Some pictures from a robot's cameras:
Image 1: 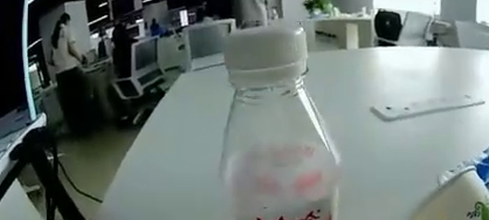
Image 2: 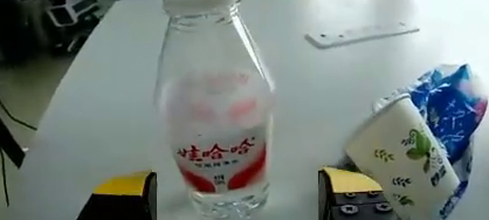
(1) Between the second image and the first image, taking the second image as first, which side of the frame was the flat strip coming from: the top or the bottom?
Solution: the top
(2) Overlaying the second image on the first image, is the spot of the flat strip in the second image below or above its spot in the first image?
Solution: above
